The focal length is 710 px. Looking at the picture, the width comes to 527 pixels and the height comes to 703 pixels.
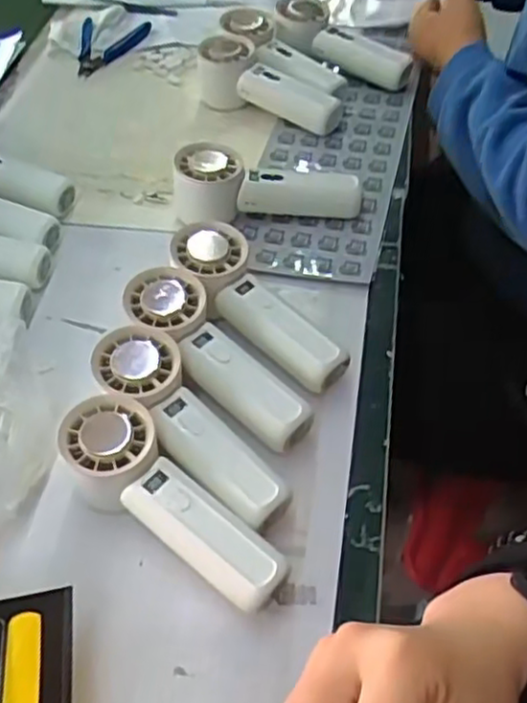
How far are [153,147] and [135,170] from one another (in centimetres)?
6.5

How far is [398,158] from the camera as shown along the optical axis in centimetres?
70.7

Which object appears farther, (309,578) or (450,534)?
(450,534)

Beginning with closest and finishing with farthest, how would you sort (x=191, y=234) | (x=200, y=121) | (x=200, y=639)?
(x=200, y=639)
(x=191, y=234)
(x=200, y=121)

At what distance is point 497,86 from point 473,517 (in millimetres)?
677

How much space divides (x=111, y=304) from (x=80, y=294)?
0.101 feet

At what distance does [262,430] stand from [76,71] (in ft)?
2.025

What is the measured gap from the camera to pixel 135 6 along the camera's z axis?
103.0 centimetres

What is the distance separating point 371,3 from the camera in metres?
1.100

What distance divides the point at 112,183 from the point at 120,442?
35.8cm

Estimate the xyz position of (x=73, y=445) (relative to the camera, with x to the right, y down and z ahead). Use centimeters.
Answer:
(-11.3, 5.6, 41.2)

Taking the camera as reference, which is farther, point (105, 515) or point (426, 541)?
point (426, 541)

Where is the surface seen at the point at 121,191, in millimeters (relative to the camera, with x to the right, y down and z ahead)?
(-136, -152, 675)

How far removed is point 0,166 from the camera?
25.76 inches

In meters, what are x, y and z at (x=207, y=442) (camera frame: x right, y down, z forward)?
(-0.035, 0.056, 0.431)

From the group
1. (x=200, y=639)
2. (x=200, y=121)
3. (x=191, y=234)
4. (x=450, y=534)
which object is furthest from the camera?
(x=450, y=534)

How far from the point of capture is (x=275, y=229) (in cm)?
62.3

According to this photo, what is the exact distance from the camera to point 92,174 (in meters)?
0.702

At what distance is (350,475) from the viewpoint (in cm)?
45.4

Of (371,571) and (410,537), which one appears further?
(410,537)

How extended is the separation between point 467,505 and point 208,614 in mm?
820

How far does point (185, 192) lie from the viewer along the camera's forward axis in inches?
23.72

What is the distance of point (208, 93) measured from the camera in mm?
779
